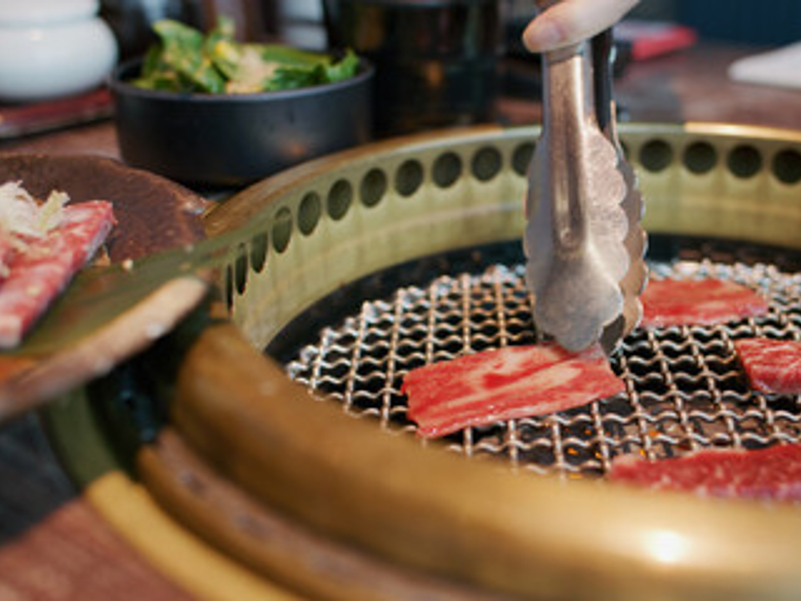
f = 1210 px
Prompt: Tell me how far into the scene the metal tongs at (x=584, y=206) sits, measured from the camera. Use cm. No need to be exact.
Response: 51

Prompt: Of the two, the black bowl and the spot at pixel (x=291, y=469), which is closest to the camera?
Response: spot at pixel (x=291, y=469)

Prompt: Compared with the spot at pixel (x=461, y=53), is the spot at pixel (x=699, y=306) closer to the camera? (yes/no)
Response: Yes

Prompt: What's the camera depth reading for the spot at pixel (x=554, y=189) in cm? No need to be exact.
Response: 51

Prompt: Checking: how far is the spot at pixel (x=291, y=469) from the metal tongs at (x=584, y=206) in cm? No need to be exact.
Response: 19

